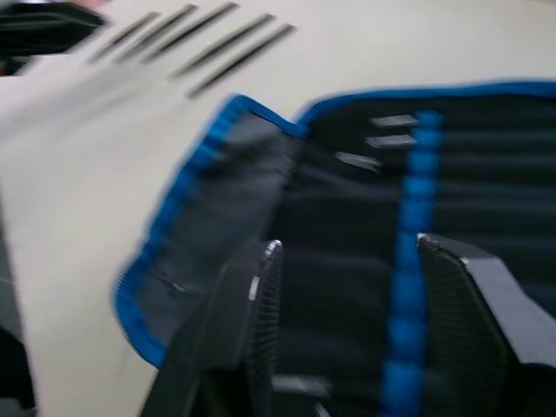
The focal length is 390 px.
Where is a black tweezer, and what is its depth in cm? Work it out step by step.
Location: (286, 28)
Endpoints: (189, 97), (291, 25)
Size in the image = √((291 - 189)² + (97 - 25)²) = 125 px
True size ≈ 10.8 cm
Depth = focal length × true size / size in the image = 390 × 10.8 / 125 = 33.7 cm
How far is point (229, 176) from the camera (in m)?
0.211
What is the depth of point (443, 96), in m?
0.209
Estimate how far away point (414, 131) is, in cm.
20.4
